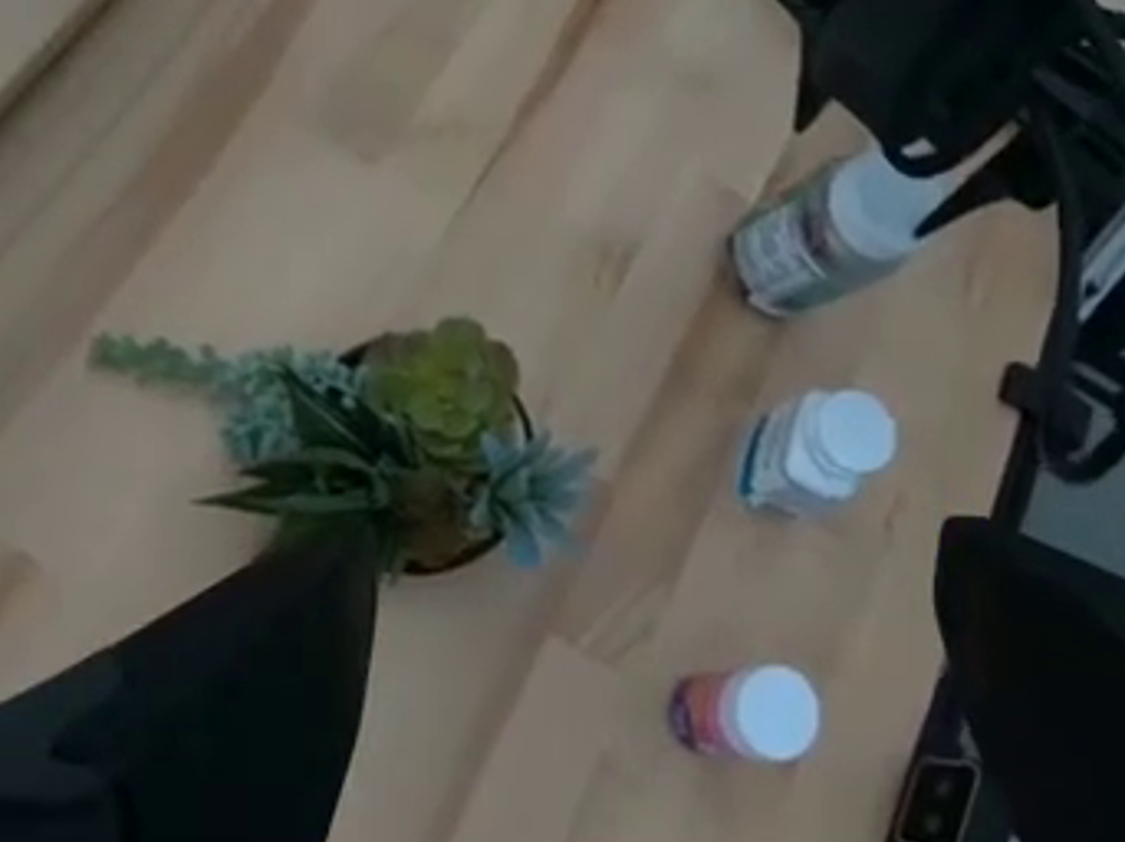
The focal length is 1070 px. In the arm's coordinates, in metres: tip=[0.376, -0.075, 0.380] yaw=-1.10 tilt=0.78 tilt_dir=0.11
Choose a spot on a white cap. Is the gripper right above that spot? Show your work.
White cap: at (774, 692)
Going straight down, the gripper lands at: (300, 746)
Error right in the image ≈ 0.184 m
Error up in the image ≈ 0.021 m
Image right, in the arm's axes = (cos(yaw), sin(yaw)) = (cos(-1.10), sin(-1.10)) = (0.454, -0.891)
Image up, in the arm's axes = (-sin(yaw), cos(yaw)) = (0.891, 0.454)
Move = error right * image right + error up * image up = 0.184 * (0.454, -0.891) + 0.021 * (0.891, 0.454) = (0.102, -0.154) m
Goal = tip + move = (0.376, -0.075) + (0.102, -0.154) = (0.478, -0.229) m
Distance to move = sqrt(0.102^2 + (-0.154)^2) = 0.185 m
Lined up (within 0.02 m)? 0.185 >= 0.02, so no
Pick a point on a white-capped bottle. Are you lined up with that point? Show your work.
White-capped bottle: at (817, 445)
Going straight down, the gripper lands at: (300, 746)
Error right in the image ≈ 0.211 m
Error up in the image ≈ 0.130 m
Image right, in the arm's axes = (cos(yaw), sin(yaw)) = (cos(-1.10), sin(-1.10)) = (0.454, -0.891)
Image up, in the arm's axes = (-sin(yaw), cos(yaw)) = (0.891, 0.454)
Move = error right * image right + error up * image up = 0.211 * (0.454, -0.891) + 0.130 * (0.891, 0.454) = (0.212, -0.129) m
Goal = tip + move = (0.376, -0.075) + (0.212, -0.129) = (0.588, -0.204) m
Distance to move = sqrt(0.212^2 + (-0.129)^2) = 0.248 m
Lined up (within 0.02 m)? 0.248 >= 0.02, so no
